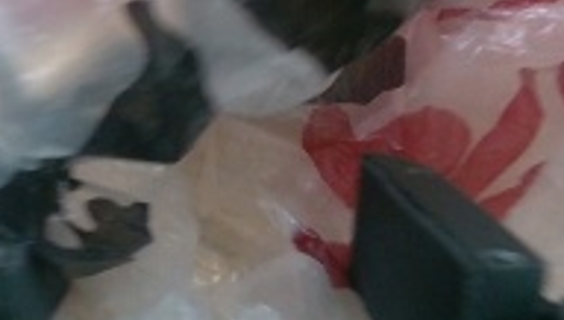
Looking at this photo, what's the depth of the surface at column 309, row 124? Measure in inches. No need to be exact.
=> 5
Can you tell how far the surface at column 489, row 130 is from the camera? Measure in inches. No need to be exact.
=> 5
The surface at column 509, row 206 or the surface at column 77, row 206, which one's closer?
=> surface at column 77, row 206
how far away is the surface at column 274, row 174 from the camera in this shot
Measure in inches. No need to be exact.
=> 4
